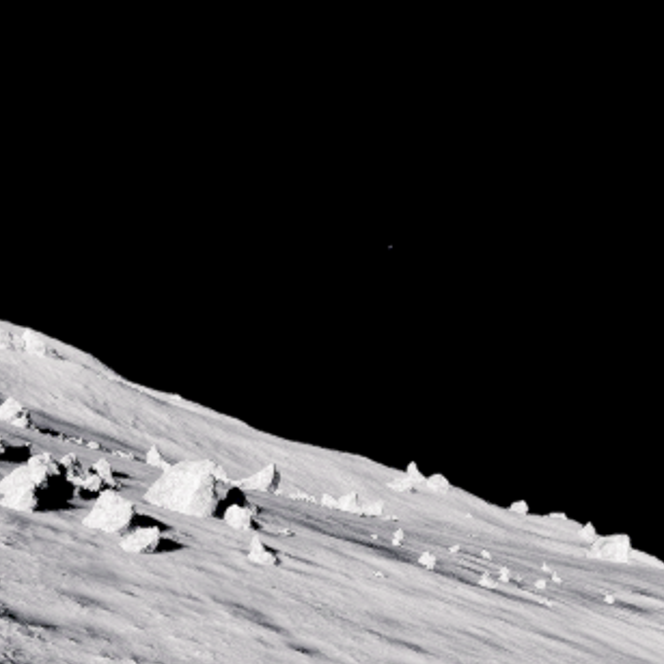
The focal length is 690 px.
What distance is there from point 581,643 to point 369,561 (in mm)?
4693

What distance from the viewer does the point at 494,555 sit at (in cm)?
2133

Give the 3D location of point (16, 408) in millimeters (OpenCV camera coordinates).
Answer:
(-14019, 3925, 34227)

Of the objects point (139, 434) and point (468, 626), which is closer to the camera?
point (468, 626)

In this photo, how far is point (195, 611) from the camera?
809 cm

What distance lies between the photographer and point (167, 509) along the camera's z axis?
1442cm

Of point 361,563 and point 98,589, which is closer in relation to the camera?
point 98,589

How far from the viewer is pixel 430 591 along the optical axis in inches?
512

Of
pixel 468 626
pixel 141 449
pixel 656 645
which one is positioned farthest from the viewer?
pixel 141 449

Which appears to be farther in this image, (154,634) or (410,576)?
(410,576)

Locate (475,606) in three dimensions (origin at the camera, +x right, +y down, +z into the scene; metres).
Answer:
(2.84, 5.49, 12.76)

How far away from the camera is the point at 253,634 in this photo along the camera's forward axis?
25.4 ft

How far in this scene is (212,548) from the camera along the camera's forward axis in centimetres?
1178

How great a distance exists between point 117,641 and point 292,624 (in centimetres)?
263

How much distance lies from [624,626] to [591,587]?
14.7 feet

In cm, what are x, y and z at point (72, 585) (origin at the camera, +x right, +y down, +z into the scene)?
(-279, 288, 793)

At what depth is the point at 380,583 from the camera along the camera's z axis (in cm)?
1252

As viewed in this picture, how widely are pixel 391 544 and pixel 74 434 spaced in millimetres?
31992

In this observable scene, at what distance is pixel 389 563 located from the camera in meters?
14.8

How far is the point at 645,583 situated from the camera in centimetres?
2216

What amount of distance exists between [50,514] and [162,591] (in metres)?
3.49

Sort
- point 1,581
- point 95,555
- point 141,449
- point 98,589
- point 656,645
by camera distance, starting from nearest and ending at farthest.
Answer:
point 1,581, point 98,589, point 95,555, point 656,645, point 141,449

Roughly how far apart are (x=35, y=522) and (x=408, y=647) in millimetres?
5616
